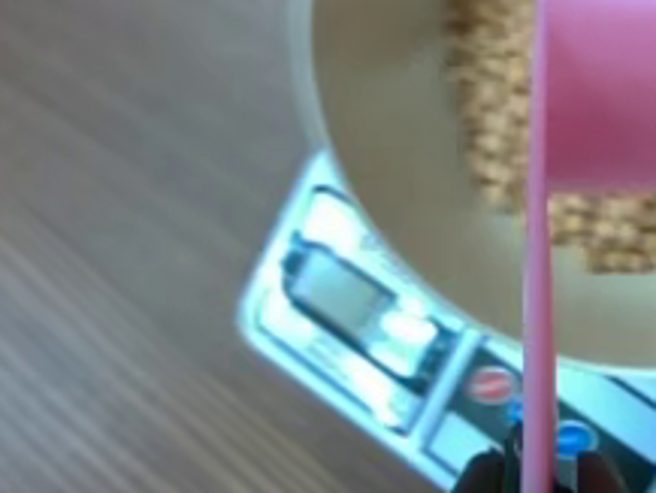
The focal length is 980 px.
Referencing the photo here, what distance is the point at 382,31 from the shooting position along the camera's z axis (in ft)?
0.85

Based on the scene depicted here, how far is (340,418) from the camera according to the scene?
1.133ft

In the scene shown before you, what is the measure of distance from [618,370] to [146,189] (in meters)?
0.23

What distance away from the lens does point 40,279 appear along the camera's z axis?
409 millimetres

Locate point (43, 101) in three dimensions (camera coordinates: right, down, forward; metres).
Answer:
(-0.108, -0.058, 0.413)

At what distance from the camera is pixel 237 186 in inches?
14.50

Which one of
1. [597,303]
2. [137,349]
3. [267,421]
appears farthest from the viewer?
[137,349]

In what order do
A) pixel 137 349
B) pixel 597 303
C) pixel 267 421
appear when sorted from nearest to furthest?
pixel 597 303
pixel 267 421
pixel 137 349

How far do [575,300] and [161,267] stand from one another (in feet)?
0.61

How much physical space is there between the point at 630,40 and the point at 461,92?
179mm

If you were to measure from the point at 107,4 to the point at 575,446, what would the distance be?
0.25 m

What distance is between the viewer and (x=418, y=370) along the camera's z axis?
12.34 inches

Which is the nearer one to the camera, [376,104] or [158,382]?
[376,104]

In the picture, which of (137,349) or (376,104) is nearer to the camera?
(376,104)

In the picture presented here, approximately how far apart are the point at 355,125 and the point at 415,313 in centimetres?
8.8

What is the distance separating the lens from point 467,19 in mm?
270

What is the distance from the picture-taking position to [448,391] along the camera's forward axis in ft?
1.01

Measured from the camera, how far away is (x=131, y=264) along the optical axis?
0.39 metres

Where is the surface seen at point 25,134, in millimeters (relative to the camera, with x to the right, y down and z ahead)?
(-115, -45, 417)

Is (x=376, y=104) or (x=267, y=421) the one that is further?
(x=267, y=421)

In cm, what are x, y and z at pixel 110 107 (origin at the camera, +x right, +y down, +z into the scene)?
(-8.0, -5.4, 39.7)

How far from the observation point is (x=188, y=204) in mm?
378

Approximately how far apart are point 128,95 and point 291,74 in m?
0.07
